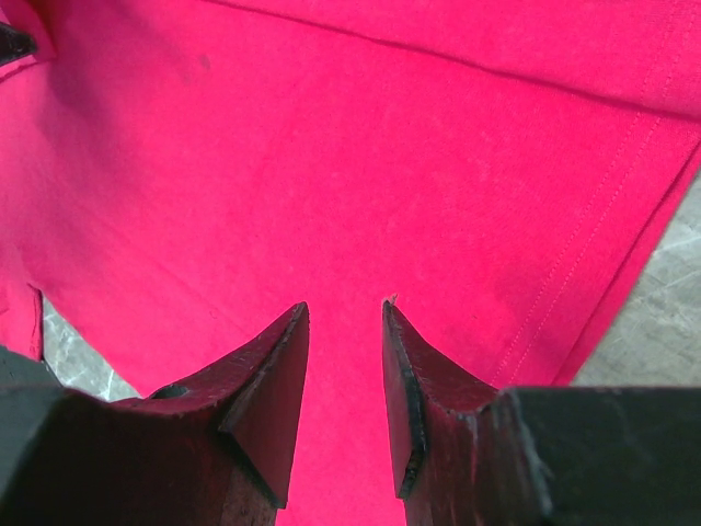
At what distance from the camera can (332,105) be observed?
22.2 centimetres

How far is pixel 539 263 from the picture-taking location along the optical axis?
18.2cm

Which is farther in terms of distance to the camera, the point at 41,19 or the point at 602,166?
the point at 41,19

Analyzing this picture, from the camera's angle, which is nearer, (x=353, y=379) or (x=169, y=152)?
(x=353, y=379)

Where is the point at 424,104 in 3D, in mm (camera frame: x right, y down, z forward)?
(30, -71, 197)

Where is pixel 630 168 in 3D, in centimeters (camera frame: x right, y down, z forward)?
(10.2, -3.5, 16.0)

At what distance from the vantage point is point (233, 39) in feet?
0.813

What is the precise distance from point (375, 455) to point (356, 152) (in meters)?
0.167

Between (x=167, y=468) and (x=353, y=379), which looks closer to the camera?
(x=167, y=468)

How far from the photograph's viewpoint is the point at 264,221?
0.258m

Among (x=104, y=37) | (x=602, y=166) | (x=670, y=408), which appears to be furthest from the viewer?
(x=104, y=37)

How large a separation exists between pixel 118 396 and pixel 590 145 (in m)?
0.407

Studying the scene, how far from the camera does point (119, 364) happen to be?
36.6cm

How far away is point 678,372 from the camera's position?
0.535 ft

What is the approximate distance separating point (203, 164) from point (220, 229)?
0.043 metres

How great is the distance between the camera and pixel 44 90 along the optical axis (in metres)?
0.363

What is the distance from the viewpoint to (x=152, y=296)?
0.327 metres

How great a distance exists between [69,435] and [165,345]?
1.055ft

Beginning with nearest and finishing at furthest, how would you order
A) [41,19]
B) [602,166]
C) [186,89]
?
[602,166]
[186,89]
[41,19]

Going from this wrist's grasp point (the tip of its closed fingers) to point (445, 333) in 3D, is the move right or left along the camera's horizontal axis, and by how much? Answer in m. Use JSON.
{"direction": "right", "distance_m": 0.047}

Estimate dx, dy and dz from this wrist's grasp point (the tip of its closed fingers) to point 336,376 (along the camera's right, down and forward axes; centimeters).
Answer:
(-0.7, 4.8, 9.9)

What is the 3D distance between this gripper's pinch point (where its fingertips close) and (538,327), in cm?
9.2

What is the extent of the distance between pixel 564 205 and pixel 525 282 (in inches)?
1.41

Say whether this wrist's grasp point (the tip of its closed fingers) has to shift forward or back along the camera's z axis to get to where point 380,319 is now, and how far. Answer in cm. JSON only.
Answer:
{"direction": "forward", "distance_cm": 7.8}

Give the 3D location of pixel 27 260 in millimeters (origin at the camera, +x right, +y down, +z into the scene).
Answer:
(-330, 0, 425)

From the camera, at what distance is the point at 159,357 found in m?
0.335

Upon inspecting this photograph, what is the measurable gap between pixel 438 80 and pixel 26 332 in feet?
1.611
